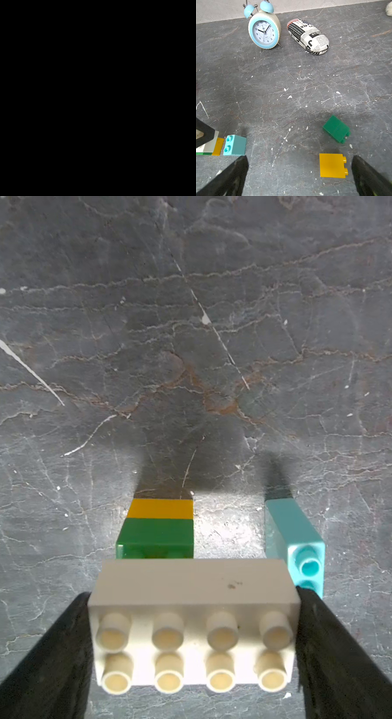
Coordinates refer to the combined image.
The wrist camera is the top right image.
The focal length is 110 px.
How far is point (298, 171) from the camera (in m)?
0.194
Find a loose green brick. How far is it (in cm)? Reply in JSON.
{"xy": [336, 129], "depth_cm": 20.0}
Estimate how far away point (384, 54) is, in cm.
27.2
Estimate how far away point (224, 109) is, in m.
0.275
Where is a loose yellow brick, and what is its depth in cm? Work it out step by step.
Pixel: (331, 165)
Endpoints: (319, 166), (344, 166)
Size in the image = 344 - 319 = 25 px
Real size ≈ 3.9 cm
Distance from the camera = focal length · real size / size in the image = 110 · 3.9 / 25 = 17.2 cm
